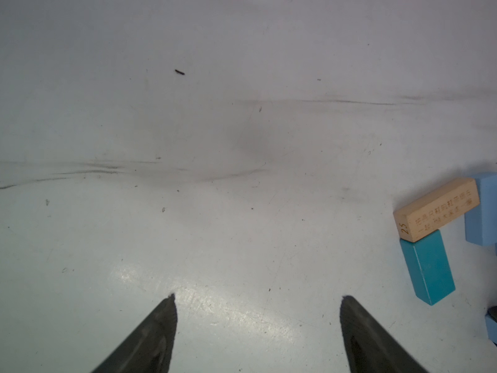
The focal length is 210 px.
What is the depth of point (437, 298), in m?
0.186
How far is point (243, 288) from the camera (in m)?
0.167
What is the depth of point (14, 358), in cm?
14.2
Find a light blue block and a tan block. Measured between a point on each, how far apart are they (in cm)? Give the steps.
Light blue block: pixel (486, 219), depth: about 18.8 cm
Tan block: pixel (438, 207), depth: about 17.9 cm
Difference across the image: about 5.3 cm
Depth difference = 18.8 - 17.9 = 0.9 cm
Distance = sqrt(difference across the image^2 + depth difference^2) = sqrt(5.3^2 + 0.9^2) = 5.4 cm
